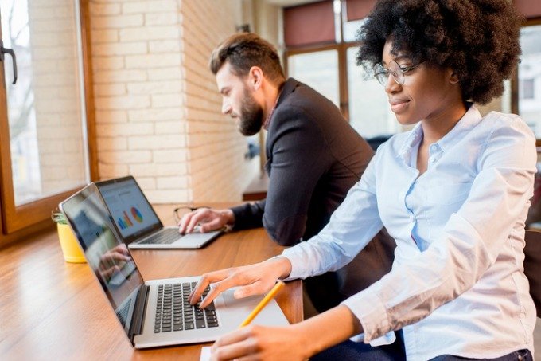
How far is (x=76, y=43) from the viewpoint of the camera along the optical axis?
2.31 meters

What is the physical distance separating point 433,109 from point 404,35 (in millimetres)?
175

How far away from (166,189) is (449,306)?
5.72 feet

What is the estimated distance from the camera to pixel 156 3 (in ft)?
7.57

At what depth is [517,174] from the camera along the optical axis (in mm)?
879

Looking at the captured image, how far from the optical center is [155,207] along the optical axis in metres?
2.32

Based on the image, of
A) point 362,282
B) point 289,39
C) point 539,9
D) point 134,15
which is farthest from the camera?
point 289,39

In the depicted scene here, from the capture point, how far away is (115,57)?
7.75ft

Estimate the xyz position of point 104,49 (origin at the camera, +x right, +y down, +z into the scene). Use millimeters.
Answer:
(-825, -653, 2363)

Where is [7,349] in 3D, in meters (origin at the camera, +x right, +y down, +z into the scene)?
(-0.44, 0.28, 0.80)

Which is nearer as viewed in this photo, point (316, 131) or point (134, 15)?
point (316, 131)

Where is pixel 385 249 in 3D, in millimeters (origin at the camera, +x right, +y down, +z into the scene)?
(363, 216, 1501)

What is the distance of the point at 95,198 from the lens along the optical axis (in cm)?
104

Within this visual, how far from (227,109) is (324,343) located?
149cm

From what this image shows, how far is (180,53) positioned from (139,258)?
131cm

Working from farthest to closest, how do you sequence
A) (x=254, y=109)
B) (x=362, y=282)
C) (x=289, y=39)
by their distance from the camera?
(x=289, y=39)
(x=254, y=109)
(x=362, y=282)

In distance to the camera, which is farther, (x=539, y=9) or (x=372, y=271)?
(x=539, y=9)

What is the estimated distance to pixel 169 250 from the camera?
1.44 metres

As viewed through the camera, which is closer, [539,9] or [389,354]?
[389,354]

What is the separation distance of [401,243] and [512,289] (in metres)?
0.25

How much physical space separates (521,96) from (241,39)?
4673 millimetres

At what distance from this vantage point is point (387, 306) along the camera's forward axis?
2.41 feet

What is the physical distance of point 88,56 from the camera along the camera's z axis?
234cm
